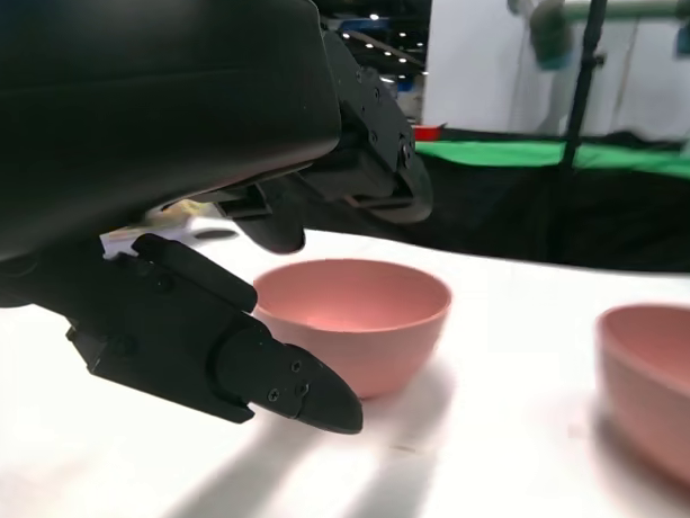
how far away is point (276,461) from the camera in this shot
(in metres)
Roughly 0.201 metres from the viewpoint.
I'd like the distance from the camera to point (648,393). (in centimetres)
Estimated at 17.4 centimetres.
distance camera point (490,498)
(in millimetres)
It's roughly 184 millimetres from the lens.
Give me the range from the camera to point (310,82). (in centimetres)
It's 8.3 centimetres away.
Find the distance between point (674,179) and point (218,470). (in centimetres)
~88.5 centimetres
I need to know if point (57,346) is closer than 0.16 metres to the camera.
No
